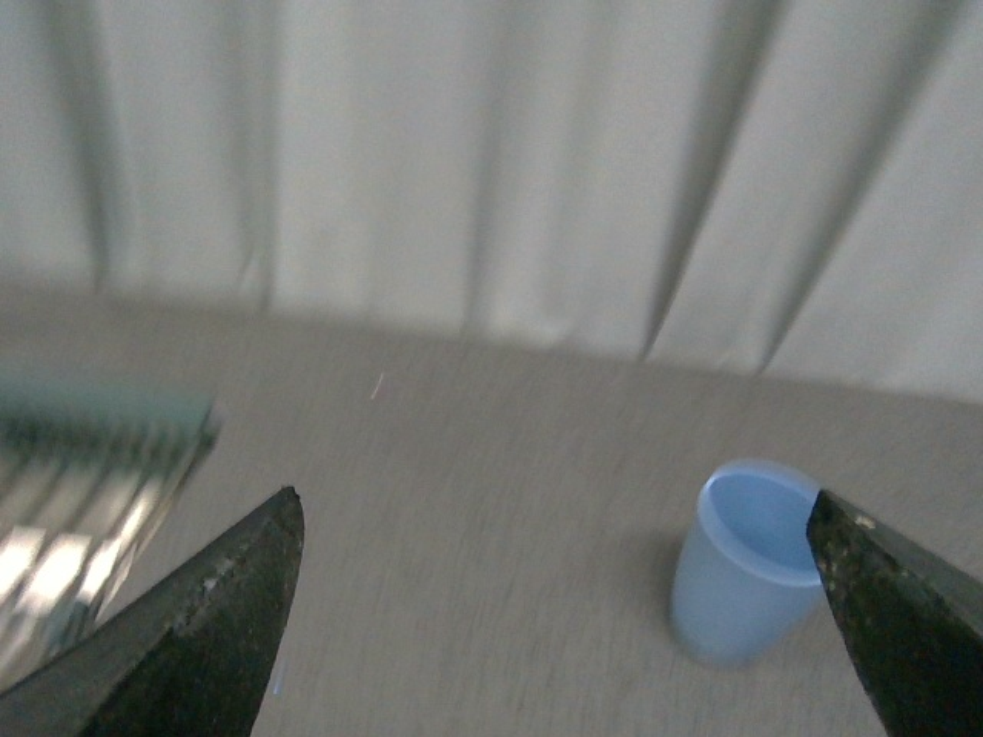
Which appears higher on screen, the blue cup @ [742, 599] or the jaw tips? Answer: the jaw tips
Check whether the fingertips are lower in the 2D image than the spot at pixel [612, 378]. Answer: yes
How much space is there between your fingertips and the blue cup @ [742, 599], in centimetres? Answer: 29.2
